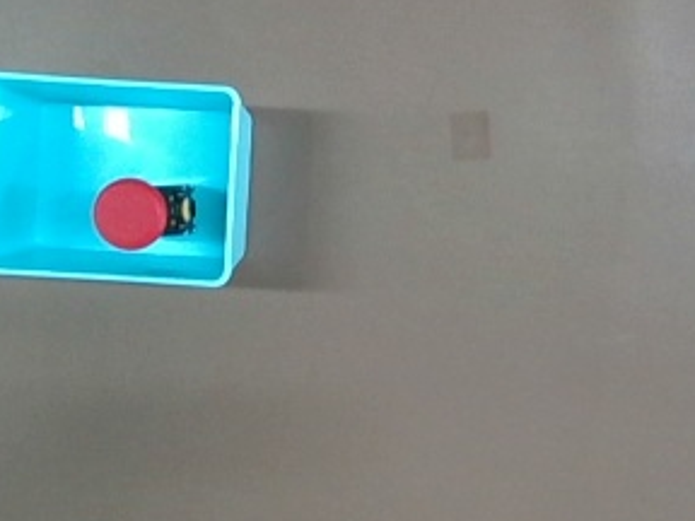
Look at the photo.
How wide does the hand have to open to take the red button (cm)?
roughly 3.8 centimeters
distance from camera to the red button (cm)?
roughly 49.3 centimeters
